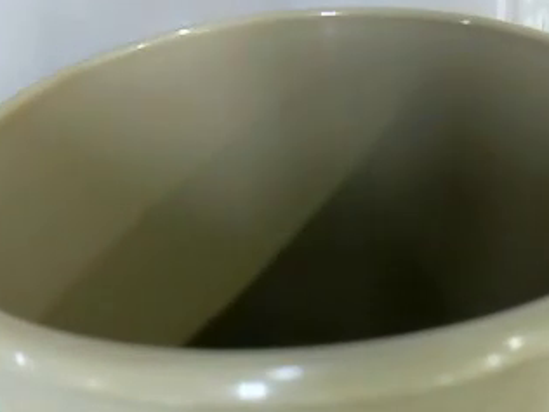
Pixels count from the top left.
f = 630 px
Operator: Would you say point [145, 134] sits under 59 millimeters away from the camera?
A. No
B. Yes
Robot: A. No
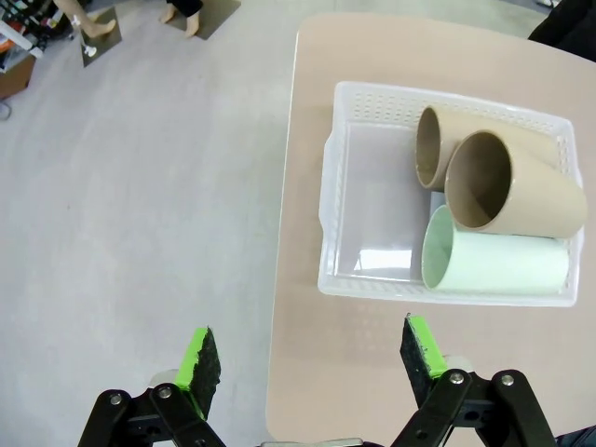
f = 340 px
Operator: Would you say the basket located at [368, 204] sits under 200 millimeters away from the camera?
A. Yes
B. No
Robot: B. No
